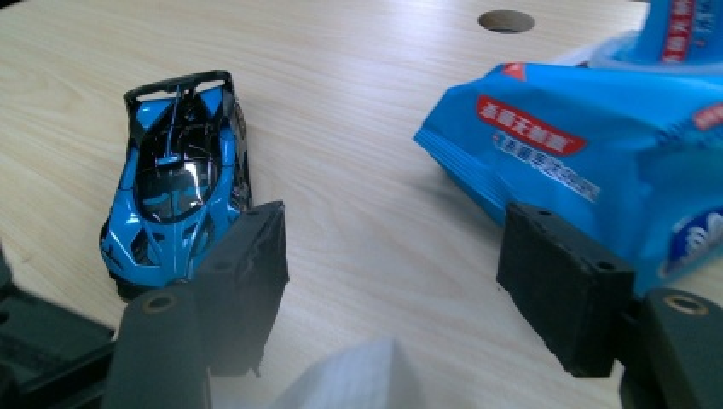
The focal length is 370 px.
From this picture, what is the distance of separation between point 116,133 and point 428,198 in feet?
0.736

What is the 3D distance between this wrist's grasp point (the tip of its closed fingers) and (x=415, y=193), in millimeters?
96

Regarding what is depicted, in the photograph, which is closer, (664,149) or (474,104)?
(664,149)

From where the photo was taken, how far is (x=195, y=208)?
6.97 inches

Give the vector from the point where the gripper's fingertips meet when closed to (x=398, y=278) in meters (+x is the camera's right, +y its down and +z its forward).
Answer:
(0.008, 0.028, 0.059)

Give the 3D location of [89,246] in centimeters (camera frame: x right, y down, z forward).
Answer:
(-14.6, 2.3, 19.7)

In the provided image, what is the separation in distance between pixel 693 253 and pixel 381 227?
12.4 cm

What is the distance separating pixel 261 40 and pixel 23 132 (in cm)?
19.9

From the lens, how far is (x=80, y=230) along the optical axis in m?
0.205

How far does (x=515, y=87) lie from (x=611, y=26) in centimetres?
24.4

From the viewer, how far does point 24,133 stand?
271 mm

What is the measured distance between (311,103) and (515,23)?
209 millimetres

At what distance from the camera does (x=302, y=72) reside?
11.78 inches

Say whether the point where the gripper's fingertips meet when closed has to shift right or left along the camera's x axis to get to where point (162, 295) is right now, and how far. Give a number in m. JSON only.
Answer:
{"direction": "left", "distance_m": 0.042}

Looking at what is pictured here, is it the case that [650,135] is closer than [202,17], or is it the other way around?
[650,135]

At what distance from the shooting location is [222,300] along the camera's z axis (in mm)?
65

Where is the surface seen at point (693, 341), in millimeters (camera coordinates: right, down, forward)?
(47, 19, 52)

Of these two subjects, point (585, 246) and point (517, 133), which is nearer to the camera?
point (585, 246)

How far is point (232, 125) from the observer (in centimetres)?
21.9

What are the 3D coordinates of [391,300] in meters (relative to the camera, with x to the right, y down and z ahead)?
(0.013, 0.043, 0.165)

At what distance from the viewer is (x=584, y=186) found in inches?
5.27

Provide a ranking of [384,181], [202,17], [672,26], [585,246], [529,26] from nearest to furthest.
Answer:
[585,246], [672,26], [384,181], [529,26], [202,17]

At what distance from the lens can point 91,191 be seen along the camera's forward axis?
22.5 cm

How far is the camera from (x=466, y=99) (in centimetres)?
17.1

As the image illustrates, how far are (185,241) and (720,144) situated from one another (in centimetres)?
20.2

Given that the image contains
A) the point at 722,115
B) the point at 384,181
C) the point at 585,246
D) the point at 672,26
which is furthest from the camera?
the point at 384,181

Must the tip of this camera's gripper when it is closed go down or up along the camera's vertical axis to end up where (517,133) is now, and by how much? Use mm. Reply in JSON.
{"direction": "up", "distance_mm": 36}
